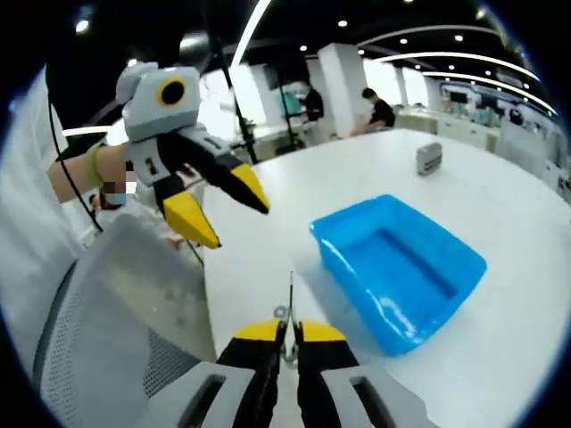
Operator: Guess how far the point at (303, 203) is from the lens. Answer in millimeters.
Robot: Roughly 370 mm.
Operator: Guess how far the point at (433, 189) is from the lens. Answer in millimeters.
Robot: Roughly 306 mm.
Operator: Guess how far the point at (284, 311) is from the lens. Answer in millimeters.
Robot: Roughly 187 mm.
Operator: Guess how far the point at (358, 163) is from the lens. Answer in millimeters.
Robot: Roughly 500 mm.
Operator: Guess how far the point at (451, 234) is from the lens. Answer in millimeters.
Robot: Roughly 138 mm.
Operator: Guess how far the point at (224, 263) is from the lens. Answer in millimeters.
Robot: Roughly 275 mm.
